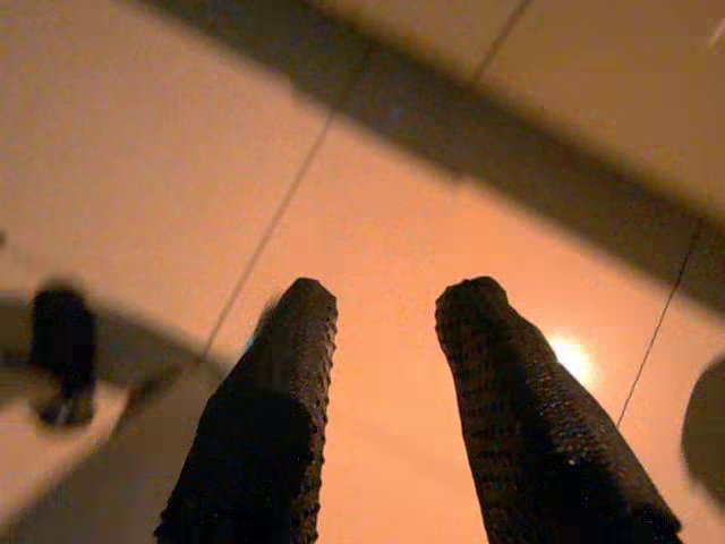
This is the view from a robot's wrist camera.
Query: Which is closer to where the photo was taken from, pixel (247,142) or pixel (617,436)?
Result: pixel (617,436)
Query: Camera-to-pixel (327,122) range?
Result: 65.9cm
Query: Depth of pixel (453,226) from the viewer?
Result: 66.3cm
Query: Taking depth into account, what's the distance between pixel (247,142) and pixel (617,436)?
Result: 65.1cm
